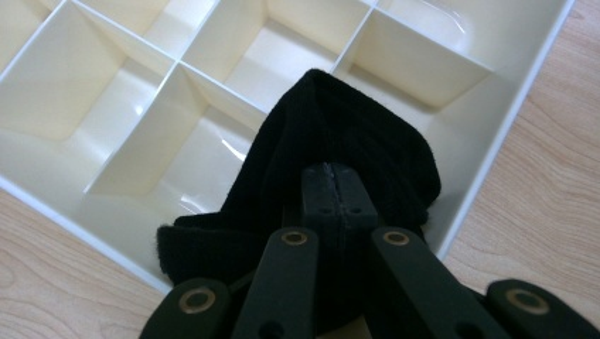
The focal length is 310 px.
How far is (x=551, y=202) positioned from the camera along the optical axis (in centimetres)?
16.6

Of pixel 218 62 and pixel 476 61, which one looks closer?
pixel 476 61

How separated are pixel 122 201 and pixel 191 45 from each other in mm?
77

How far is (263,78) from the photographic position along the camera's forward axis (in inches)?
6.87

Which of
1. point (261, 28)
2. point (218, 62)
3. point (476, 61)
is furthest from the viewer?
point (261, 28)

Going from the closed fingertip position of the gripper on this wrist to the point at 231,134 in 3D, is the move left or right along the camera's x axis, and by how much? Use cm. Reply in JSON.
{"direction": "left", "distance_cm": 4.6}

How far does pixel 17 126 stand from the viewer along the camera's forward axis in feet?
0.457

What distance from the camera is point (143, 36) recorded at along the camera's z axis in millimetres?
179

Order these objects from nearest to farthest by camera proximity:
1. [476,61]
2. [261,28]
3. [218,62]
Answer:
[476,61], [218,62], [261,28]

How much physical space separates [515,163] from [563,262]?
57mm

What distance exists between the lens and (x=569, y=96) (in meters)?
0.175

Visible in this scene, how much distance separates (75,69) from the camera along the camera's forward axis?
151mm

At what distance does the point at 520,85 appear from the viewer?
9.6 cm

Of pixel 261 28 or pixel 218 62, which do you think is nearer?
pixel 218 62

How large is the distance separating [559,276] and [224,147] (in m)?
0.191

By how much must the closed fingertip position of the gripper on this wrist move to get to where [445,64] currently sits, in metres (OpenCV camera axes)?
(0.056, -0.056, 0.024)

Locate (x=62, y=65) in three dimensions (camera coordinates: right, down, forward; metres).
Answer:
(-0.111, -0.050, 0.144)

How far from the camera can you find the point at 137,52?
0.153 meters

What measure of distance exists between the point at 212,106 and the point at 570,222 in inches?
8.07

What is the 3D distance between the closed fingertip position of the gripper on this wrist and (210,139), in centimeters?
8.5

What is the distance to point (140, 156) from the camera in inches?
5.38

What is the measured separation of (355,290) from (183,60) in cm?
11.3

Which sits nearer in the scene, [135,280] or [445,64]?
[445,64]

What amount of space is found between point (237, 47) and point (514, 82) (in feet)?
0.422

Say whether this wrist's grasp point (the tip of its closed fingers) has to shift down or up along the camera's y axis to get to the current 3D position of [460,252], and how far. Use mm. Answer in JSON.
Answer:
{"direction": "down", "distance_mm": 35}

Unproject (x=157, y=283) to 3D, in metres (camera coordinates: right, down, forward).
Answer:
(-0.039, 0.031, 0.085)

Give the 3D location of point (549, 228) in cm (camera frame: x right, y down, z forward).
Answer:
(13.5, 3.1, 16.4)
